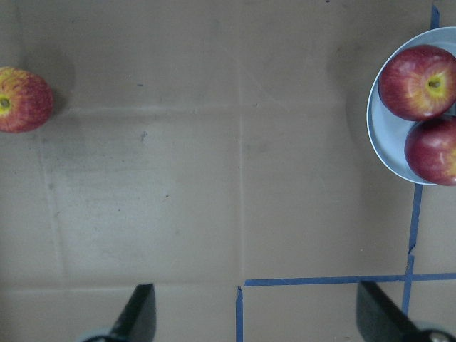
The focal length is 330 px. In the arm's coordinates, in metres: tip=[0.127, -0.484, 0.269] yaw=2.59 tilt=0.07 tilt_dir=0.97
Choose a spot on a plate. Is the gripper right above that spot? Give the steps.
Plate: at (388, 130)
Spot straight below the gripper: (240, 181)
Offset right in the image ≈ 0.185 m
Offset up in the image ≈ 0.064 m
Image right, in the arm's axes = (cos(yaw), sin(yaw)) = (cos(2.59), sin(2.59)) = (-0.852, 0.524)
Image up, in the arm's axes = (-sin(yaw), cos(yaw)) = (-0.524, -0.852)
Move = offset right × image right + offset up × image up = 0.185 × (-0.852, 0.524) + 0.064 × (-0.524, -0.852) = (-0.191, 0.042) m
New position = tip + move = (0.127, -0.484) + (-0.191, 0.042) = (-0.064, -0.442) m
Length of the move = √((-0.191)² + 0.042²) = 0.196 m
Lined up (within 0.02 m)? 0.196 ≥ 0.02, so no
